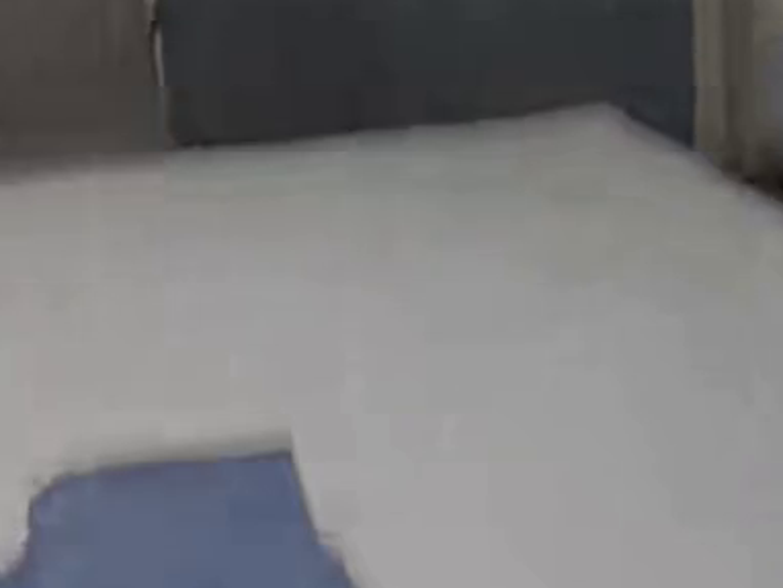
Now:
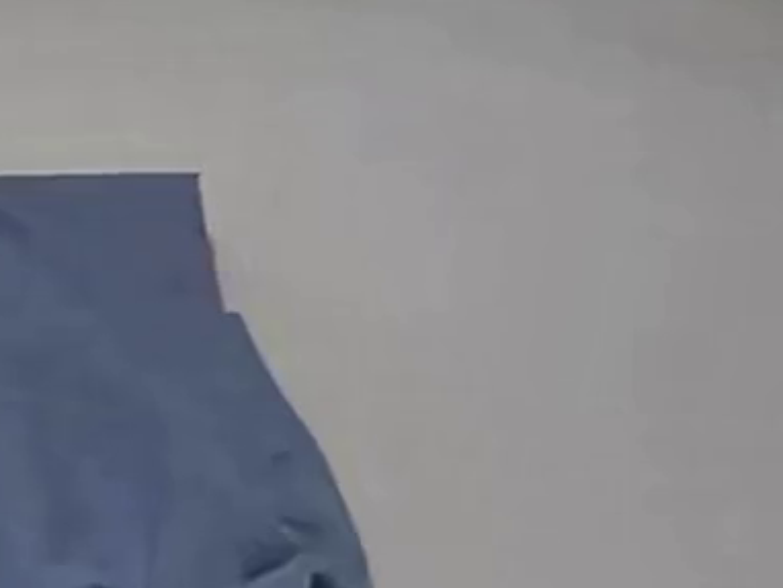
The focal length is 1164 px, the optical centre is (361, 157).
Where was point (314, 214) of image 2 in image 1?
[381, 463]
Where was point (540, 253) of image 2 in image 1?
[556, 478]
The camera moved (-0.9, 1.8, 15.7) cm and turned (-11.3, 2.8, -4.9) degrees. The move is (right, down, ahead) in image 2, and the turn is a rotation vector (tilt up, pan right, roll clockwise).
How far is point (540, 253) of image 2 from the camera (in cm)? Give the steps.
Match in image 1: (556, 478)
Lens distortion: too large to triangulate
Depth ≈ 48.6 cm
